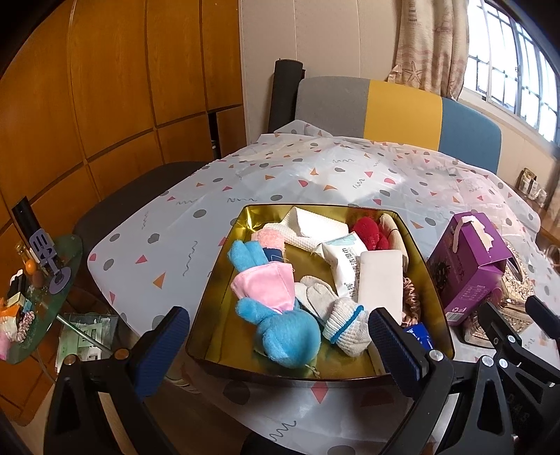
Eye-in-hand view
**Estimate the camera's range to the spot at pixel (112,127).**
Estimated at 591 mm.

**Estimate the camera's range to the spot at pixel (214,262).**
Estimated at 342 mm.

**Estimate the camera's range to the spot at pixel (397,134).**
Estimated at 799 mm.

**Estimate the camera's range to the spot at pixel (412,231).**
Estimated at 384 mm.

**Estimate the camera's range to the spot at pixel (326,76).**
Estimated at 862 mm.

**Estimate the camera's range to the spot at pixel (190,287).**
Estimated at 302 mm.

